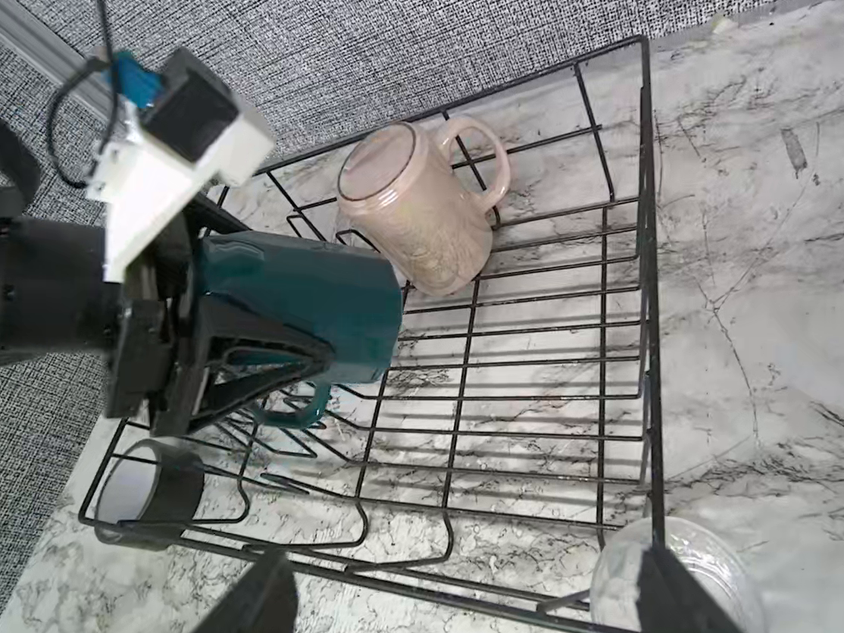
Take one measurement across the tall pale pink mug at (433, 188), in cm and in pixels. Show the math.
Real size ≈ 12.5 cm
Edge pixels: (374, 132), (492, 245)
Size in the image = √((492 − 374)² + (245 − 132)²) = 163 px
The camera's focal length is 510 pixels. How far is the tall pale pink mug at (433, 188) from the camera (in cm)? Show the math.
Distance from the camera = focal length × real size ÷ size in the image = 510 × 12.5 ÷ 163 = 39.1 cm
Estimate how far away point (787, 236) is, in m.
0.36
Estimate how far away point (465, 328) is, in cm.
46.1
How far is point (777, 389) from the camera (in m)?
0.32
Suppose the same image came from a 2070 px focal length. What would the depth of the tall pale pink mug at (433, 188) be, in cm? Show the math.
Distance from the camera = focal length × real size ÷ size in the image = 2070 × 12.5 ÷ 163 = 158.7 cm
